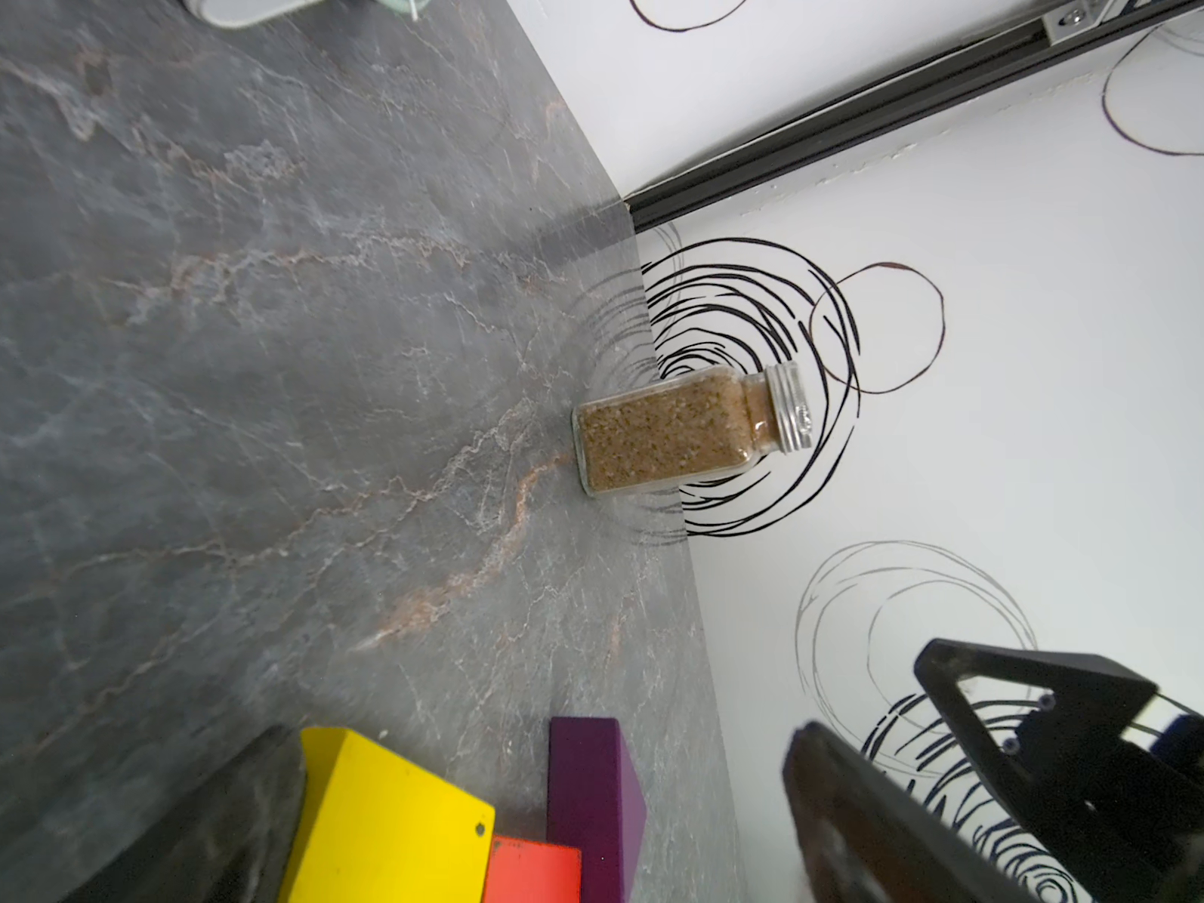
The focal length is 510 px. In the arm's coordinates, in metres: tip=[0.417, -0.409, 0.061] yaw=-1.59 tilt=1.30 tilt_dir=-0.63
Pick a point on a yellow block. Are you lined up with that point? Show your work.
Yellow block: pixel (384, 817)
Where the gripper would land if it went straight down: (385, 741)
Error right in the picture ≈ 0.002 m
Error up in the picture ≈ -0.013 m
Picture right, in the arm's axes = (cos(yaw), sin(yaw)) = (cos(-1.59), sin(-1.59)) = (-0.019, -1.000)
Picture up, in the arm's axes = (-sin(yaw), cos(yaw)) = (1.000, -0.019)
Move = error right * picture right + error up * picture up = 0.002 * (-0.019, -1.000) + (-0.013) * (1.000, -0.019) = (-0.013, -0.002) m
New position = tip + move = (0.417, -0.409) + (-0.013, -0.002) = (0.404, -0.411) m
Length of the move = sqrt((-0.013)^2 + (-0.002)^2) = 0.013 m
Lined up (within 0.02 m)? 0.013 < 0.02, so yes
